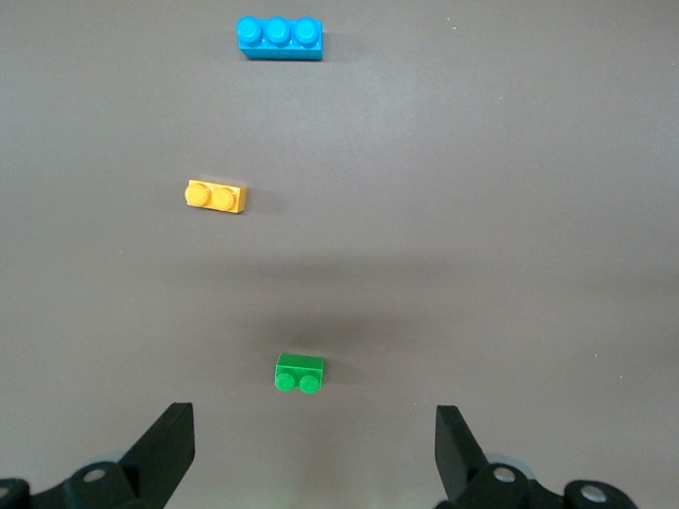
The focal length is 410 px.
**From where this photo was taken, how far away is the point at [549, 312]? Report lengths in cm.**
57.4 centimeters

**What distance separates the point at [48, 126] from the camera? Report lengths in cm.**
51.8 centimeters

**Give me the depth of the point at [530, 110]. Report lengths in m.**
0.514 meters

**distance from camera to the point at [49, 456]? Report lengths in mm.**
626 millimeters

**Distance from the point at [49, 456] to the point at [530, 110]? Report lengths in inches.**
33.5 inches

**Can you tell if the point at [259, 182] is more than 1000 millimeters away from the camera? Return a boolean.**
false

